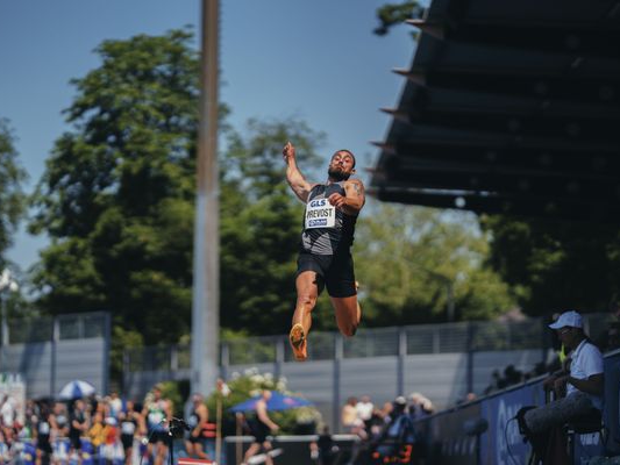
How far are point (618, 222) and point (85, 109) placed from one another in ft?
132

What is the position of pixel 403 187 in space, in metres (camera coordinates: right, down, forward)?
(2.07, -1.00, 32.49)

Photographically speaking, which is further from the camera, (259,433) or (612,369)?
(259,433)

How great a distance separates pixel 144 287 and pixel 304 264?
51718mm

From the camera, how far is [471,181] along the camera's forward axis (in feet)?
103

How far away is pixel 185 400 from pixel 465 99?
73.9ft

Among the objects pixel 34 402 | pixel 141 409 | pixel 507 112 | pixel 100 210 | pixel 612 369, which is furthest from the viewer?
pixel 100 210

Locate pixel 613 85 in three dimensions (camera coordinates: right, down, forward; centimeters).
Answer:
(498, -241, 2394)

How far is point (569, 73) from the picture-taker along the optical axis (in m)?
23.9

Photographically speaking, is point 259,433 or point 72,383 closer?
point 259,433

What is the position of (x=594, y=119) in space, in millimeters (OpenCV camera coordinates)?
(5176, -2060, 26529)

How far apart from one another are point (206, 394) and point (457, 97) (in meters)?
14.9

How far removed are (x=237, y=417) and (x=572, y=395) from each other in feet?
77.3

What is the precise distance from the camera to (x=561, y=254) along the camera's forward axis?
152 feet

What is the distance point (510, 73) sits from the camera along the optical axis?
2436 centimetres

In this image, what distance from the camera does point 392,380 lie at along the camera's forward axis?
42.1m

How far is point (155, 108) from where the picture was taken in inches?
2646

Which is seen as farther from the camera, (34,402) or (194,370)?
(194,370)

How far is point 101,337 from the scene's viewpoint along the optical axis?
39771 mm

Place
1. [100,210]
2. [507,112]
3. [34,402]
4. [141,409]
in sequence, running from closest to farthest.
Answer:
[507,112] < [34,402] < [141,409] < [100,210]

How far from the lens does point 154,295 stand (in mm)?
65150

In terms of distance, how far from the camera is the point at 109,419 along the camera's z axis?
31.4m

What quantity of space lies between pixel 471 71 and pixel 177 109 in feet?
146
